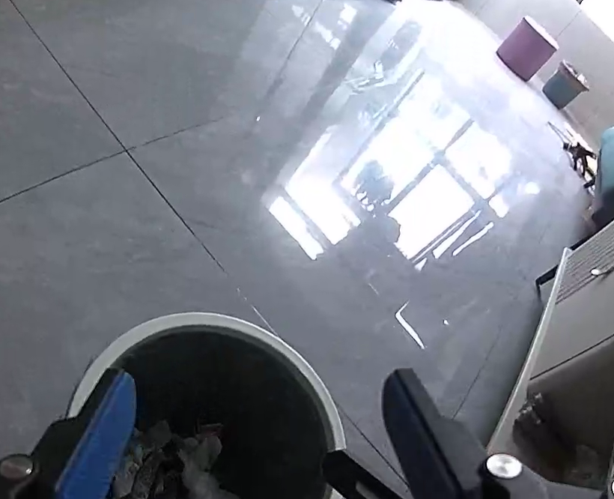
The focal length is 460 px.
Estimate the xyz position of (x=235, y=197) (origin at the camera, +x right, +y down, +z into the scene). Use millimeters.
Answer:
(-137, -100, 874)

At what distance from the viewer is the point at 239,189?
89.0 cm

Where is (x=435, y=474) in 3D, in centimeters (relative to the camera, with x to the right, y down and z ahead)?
(2.7, 4.5, 8.3)

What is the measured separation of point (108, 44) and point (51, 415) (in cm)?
84.0

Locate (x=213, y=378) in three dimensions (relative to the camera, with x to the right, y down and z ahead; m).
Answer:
(-0.099, 0.139, 0.473)

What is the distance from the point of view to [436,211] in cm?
122.3

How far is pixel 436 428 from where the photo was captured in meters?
0.092

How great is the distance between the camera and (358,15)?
1.782m

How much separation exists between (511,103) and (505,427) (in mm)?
2007

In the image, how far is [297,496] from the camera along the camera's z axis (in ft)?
1.353

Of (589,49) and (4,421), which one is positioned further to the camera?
(589,49)

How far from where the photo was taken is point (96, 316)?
611mm

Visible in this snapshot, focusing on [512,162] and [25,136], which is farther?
[512,162]

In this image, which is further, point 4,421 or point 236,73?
point 236,73

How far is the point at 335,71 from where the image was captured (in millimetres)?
1378

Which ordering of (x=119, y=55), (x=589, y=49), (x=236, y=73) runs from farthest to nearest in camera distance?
(x=589, y=49), (x=236, y=73), (x=119, y=55)

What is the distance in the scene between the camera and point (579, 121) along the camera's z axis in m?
3.158

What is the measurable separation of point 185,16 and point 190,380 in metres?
1.074

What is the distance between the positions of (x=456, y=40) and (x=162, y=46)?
6.431 feet

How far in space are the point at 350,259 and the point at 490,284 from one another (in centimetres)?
47.6

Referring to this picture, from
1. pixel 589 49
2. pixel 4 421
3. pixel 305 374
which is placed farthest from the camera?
pixel 589 49

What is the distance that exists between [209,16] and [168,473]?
1.213m

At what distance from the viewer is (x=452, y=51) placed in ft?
7.170
